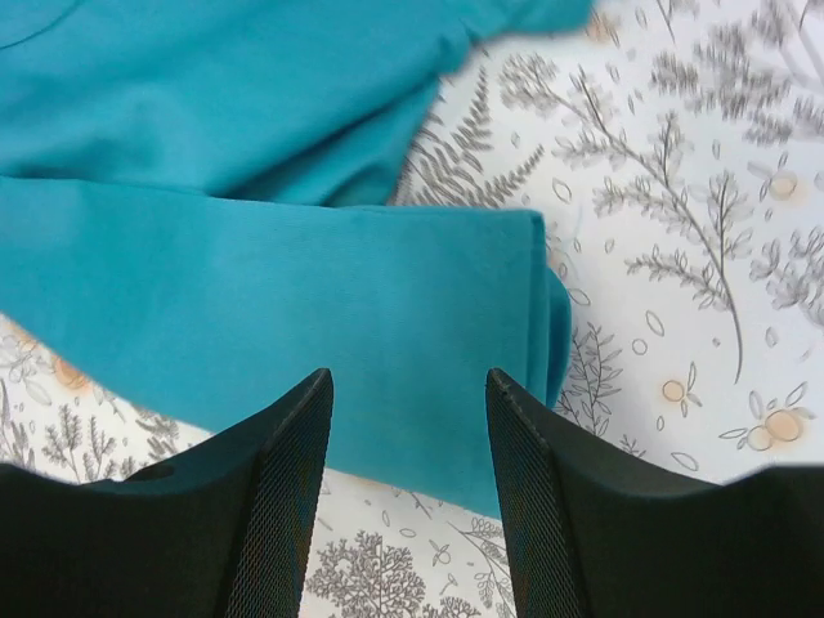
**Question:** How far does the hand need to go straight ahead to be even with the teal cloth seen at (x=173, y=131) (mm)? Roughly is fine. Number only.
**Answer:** 112

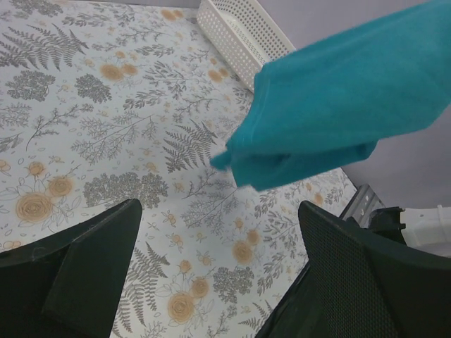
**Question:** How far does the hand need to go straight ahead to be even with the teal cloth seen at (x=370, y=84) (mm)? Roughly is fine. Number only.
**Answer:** 131

